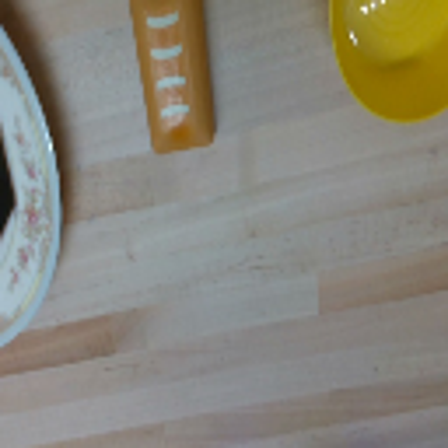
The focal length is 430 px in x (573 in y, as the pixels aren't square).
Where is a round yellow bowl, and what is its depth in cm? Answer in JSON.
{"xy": [400, 54], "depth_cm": 32.6}
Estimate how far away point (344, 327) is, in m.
0.41
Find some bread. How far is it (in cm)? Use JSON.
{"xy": [173, 71], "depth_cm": 30.6}
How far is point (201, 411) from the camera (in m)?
0.45
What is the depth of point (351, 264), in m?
0.39
